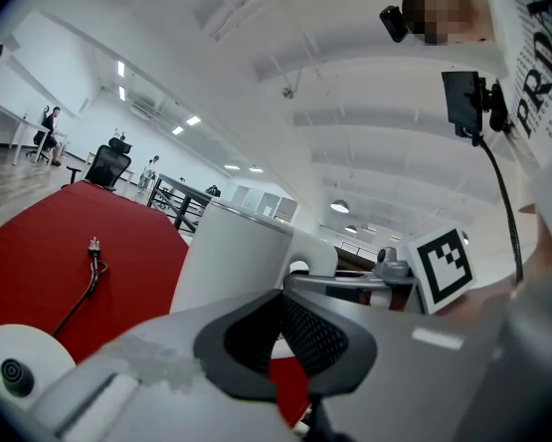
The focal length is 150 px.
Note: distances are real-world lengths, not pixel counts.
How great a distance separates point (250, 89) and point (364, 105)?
215.2cm

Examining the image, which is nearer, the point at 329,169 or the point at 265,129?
the point at 265,129

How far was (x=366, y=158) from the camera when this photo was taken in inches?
136.80

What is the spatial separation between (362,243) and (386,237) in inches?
37.82

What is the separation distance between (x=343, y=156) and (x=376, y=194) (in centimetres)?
171.1

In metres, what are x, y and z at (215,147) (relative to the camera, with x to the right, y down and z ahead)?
(-2.374, -2.848, 5.263)

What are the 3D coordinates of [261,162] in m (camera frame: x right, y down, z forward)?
(-0.341, -1.332, 3.284)

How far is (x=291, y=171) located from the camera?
402.7 centimetres

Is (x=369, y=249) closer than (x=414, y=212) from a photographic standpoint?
No

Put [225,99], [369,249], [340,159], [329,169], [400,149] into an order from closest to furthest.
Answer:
[225,99] → [400,149] → [340,159] → [329,169] → [369,249]

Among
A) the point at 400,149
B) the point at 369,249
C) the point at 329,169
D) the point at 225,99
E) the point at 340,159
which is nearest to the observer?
the point at 225,99

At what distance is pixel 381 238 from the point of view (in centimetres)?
507.6

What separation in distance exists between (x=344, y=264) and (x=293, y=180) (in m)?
4.062

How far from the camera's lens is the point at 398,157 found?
2.813 m

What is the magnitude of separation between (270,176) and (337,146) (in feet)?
6.506

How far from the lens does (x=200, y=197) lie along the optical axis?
0.854 m

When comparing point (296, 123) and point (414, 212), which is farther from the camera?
point (414, 212)

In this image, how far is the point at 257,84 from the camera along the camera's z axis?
2262 mm

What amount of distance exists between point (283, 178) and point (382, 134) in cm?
253.4

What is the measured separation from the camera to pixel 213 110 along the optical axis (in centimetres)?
200.7

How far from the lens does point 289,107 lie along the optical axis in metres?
2.841

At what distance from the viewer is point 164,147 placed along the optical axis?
4.483m

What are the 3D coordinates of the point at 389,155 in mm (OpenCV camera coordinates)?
(2716, -1533, 2920)
